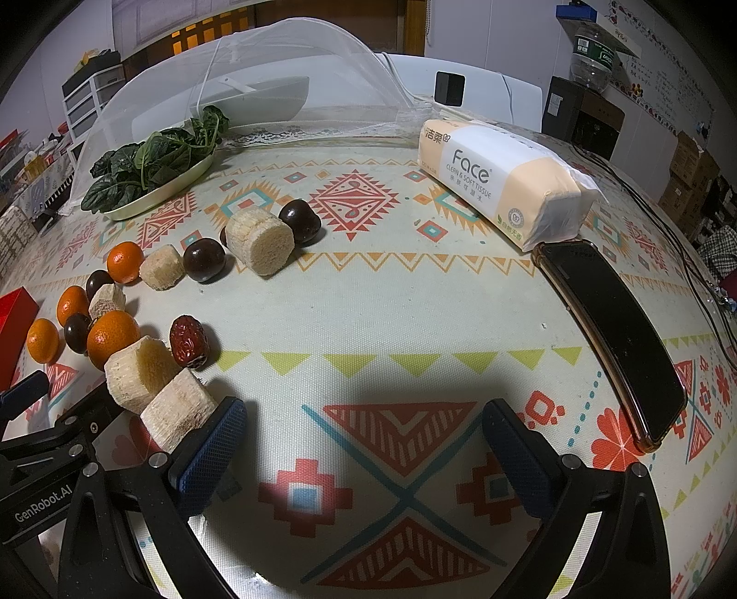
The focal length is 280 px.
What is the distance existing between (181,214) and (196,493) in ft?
0.801

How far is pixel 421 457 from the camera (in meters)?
0.102

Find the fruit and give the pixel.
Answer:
[113, 339]

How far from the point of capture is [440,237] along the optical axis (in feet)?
0.598

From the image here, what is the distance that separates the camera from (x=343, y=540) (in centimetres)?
8.2

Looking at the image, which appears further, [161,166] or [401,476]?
[161,166]

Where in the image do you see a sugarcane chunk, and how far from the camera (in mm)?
(180, 415), 87 mm

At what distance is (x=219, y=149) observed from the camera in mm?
304

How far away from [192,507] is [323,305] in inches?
4.45

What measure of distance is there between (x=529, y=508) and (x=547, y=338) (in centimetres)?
10.1

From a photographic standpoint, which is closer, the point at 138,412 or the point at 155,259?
the point at 138,412

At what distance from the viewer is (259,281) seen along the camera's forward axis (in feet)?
0.519

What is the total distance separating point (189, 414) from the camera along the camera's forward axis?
8.9 cm

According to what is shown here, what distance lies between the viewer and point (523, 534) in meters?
0.077

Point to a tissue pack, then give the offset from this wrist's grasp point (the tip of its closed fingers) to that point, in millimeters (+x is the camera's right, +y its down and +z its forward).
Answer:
[502,178], offset (91, -130, 26)

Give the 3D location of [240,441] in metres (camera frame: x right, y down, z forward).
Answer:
(-0.051, 0.051, 0.102)

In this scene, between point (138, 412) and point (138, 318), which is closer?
point (138, 412)

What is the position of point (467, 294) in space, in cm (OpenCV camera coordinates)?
(5.8, -1.4, 15.2)

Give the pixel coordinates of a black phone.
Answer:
(608,332)

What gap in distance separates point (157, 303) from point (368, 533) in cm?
17.7

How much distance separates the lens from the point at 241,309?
0.146 m
